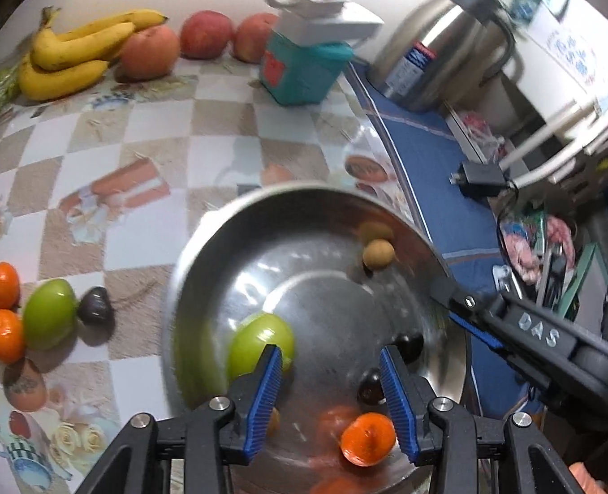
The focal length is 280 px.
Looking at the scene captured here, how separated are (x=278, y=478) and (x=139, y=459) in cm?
12.1

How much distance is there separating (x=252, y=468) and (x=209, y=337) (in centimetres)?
8.8

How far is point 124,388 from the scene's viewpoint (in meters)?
0.133

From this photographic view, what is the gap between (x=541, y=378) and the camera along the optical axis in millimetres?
116

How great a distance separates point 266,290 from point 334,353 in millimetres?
68

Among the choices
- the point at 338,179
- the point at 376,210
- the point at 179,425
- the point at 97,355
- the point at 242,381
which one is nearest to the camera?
the point at 179,425

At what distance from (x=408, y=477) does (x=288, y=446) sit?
9.0cm

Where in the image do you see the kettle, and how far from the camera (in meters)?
(440, 67), 0.328 meters

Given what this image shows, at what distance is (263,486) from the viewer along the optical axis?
0.109 m

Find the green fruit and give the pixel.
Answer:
[258, 345]

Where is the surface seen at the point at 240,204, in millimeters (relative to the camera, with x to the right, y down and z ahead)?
(-42, -29, 180)

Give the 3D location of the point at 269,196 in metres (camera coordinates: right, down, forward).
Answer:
(-0.024, -0.036, 0.191)

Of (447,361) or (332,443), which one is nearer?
(332,443)

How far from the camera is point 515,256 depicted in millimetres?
317

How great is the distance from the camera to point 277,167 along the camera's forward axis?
0.245 m

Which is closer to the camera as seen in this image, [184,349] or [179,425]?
[179,425]

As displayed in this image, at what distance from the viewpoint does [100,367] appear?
13.3 centimetres

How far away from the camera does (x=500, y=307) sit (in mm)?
103

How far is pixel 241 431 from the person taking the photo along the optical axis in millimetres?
62
